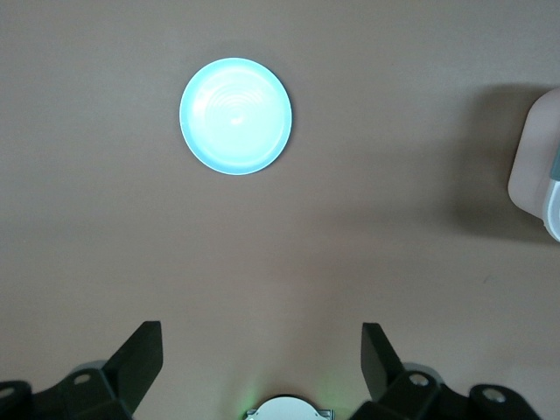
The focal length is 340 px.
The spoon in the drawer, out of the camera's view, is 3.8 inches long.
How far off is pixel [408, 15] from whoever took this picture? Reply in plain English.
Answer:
Depth: 0.514 m.
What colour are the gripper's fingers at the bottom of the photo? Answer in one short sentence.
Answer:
The gripper's fingers are black.
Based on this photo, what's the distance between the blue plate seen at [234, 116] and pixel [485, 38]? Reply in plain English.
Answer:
Looks like 0.408 m.
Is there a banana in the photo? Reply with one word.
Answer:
No
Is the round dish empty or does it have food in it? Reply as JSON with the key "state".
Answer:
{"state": "empty"}
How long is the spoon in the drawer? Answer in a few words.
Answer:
3.8 inches long
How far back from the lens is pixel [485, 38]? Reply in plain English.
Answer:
Looks like 0.517 m.
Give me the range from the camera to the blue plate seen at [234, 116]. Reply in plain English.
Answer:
The blue plate seen at [234, 116] sits about 0.560 m away.
